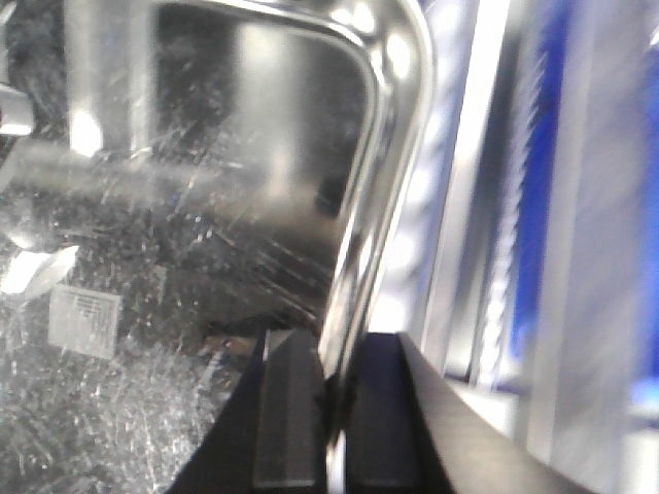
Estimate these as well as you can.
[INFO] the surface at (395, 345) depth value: 10.6cm
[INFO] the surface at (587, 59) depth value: 23.5cm
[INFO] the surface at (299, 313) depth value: 16.2cm
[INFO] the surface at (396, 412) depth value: 8.6cm
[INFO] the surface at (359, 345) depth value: 10.7cm
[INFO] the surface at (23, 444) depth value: 17.6cm
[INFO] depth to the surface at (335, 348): 10.8cm
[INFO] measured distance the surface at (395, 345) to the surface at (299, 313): 6.1cm
